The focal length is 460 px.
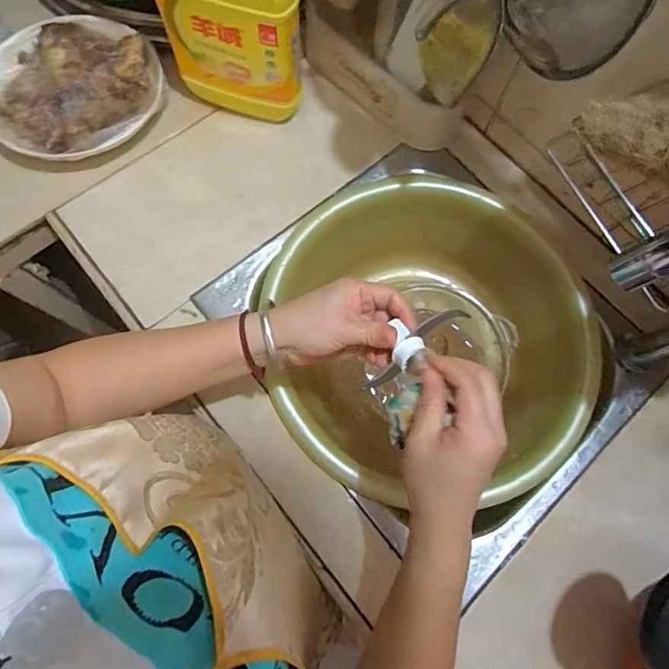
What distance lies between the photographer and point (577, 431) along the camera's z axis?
1.595ft

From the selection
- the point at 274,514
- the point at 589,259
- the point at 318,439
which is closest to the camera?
the point at 274,514

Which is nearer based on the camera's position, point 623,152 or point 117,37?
point 623,152

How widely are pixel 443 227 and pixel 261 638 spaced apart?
48.1 centimetres

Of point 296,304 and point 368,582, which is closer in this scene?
point 296,304

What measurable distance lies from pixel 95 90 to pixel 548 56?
51.8 cm

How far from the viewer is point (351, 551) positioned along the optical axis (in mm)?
460

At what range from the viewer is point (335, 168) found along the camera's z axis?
1.889ft

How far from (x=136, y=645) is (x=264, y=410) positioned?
26.8cm

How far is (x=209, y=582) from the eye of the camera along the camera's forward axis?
0.268m

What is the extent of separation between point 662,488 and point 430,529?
1.002 ft

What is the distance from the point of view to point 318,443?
47.5cm

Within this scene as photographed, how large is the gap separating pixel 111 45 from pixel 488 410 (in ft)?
2.029

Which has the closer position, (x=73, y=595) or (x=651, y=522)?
(x=73, y=595)

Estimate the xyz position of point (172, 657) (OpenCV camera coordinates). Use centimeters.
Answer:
(-7.7, 15.3, 24.0)

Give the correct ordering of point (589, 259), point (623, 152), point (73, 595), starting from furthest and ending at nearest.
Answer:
point (589, 259) > point (623, 152) > point (73, 595)

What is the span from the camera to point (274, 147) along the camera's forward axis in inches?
22.94

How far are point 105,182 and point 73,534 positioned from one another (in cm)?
44.5

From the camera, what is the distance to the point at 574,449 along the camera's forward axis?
19.08 inches

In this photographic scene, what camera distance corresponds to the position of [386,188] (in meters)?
0.552

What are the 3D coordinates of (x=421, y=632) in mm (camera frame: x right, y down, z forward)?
(61, 205, 337)

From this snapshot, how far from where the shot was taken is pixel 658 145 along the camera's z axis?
31.7 cm

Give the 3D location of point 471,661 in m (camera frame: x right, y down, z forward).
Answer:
(0.129, 0.302, 0.452)
